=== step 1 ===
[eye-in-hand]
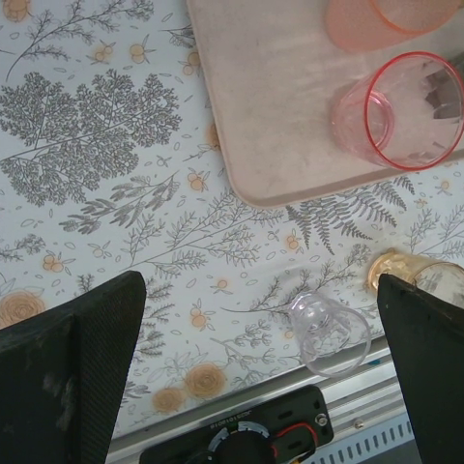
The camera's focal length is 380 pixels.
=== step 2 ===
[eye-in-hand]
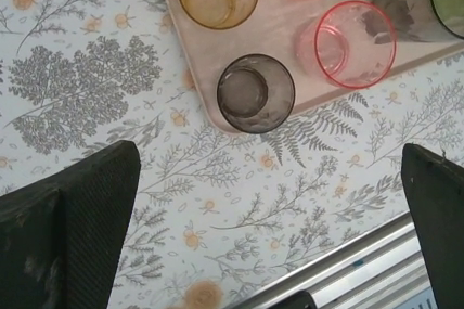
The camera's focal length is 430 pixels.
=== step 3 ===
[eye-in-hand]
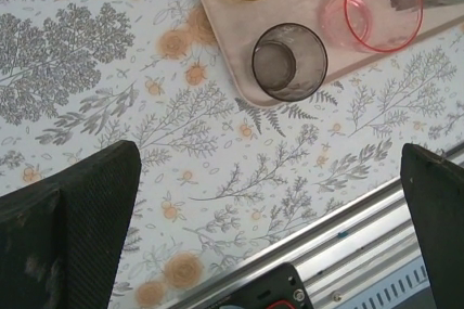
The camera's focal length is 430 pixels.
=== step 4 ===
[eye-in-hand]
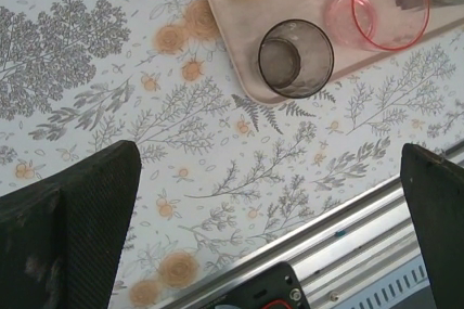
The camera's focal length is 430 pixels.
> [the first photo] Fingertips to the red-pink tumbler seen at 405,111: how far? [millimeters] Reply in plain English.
The red-pink tumbler seen at 405,111 sits 288 mm from the gripper's fingertips.
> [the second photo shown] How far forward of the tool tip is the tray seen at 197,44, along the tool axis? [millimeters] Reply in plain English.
The forward offset of the tray seen at 197,44 from the gripper's fingertips along the tool axis is 252 mm.
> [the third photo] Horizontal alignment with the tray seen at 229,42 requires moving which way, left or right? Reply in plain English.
To bring the tool in line with the tray seen at 229,42, nudge it left.
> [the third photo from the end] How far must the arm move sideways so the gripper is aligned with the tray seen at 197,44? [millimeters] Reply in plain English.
Taken left-right from the claw, the tray seen at 197,44 is located 76 mm to the left.
